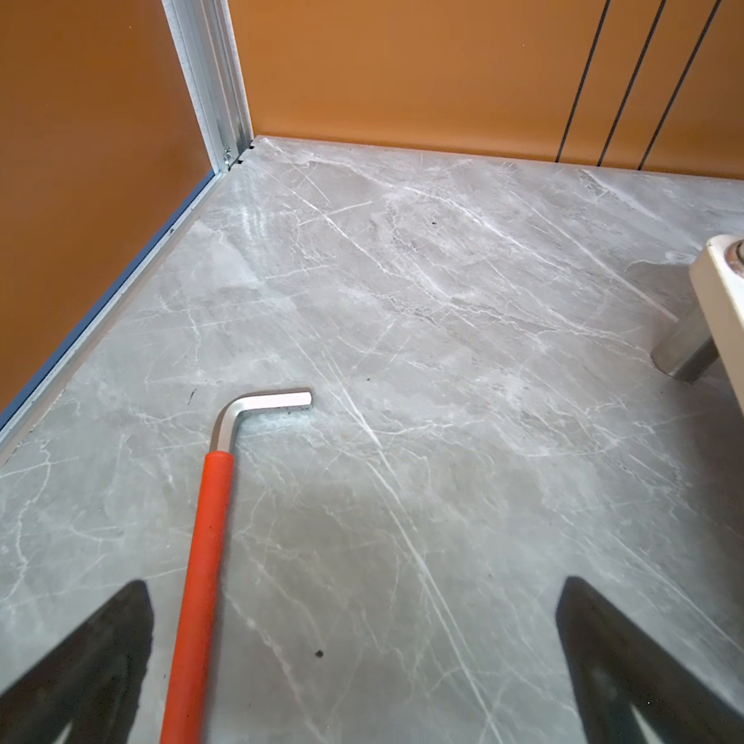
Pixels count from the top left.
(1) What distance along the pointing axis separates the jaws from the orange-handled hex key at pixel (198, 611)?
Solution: ~0.041 meters
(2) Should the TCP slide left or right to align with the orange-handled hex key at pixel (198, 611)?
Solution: left
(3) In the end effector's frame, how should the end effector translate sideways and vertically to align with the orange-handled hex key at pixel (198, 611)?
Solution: left by 0.061 meters, down by 0.063 meters
